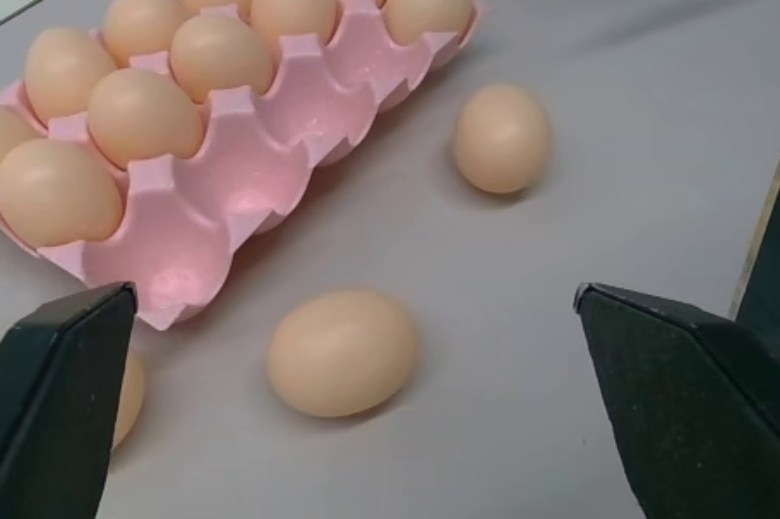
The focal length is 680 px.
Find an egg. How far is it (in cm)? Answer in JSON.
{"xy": [345, 350], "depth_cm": 19.3}
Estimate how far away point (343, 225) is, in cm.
26.6
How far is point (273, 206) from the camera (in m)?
0.254
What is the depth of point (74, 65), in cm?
26.8
